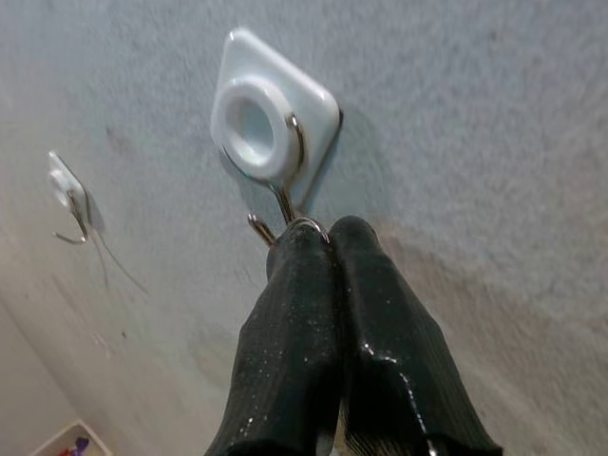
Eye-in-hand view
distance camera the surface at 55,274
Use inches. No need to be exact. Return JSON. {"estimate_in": 18}
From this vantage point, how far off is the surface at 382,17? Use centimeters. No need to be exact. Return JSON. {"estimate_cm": 8}
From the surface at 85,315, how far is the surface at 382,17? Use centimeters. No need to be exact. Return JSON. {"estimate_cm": 47}
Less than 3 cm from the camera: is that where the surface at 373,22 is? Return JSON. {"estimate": false}
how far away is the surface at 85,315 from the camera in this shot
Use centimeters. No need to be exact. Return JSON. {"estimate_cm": 44}
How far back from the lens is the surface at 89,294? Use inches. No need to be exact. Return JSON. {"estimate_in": 15}
